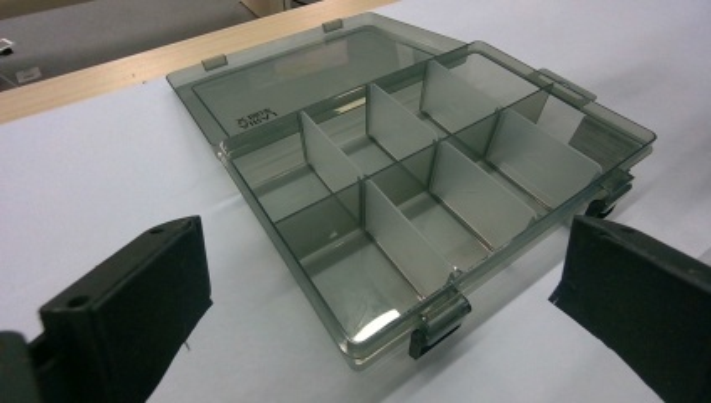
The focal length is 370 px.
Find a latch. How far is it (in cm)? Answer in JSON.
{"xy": [440, 323], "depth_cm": 13.9}
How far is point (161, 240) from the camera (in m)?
0.07
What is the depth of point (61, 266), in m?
0.19
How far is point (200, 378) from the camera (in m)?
0.16
